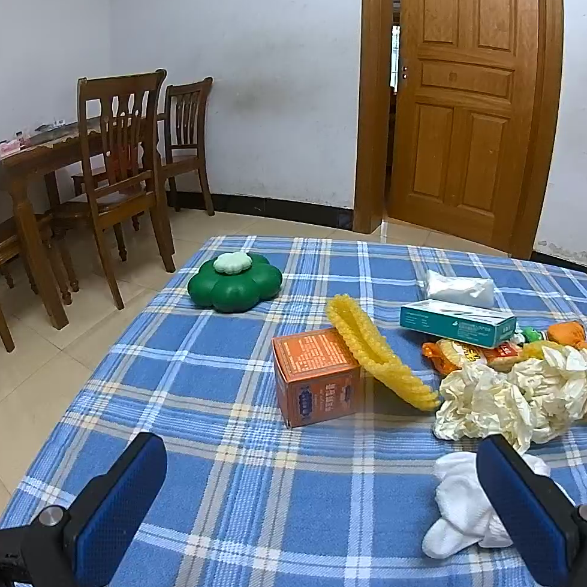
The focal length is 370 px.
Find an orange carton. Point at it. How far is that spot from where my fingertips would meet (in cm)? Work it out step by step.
Where the fingertips would meet: pixel (323, 425), depth ≈ 13.1 cm
Orange carton: pixel (316, 372), depth ≈ 22.1 cm
Forward = object depth - fingertip depth = 22.1 - 13.1 = 9.0 cm
Right of the fingertips ≈ -0.4 cm
Down from the fingertips ≈ -0.9 cm
Straight-line distance = sqrt(forward^2 + right^2 + down^2) = sqrt(9.0^2 + (-0.4)^2 + (-0.9)^2) = 9.1 cm
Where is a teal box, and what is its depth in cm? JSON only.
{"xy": [440, 318], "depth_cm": 28.5}
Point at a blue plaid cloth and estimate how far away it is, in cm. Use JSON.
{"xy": [273, 581], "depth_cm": 15.4}
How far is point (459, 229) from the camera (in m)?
1.999
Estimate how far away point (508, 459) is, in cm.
8.7
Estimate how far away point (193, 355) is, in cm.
29.7
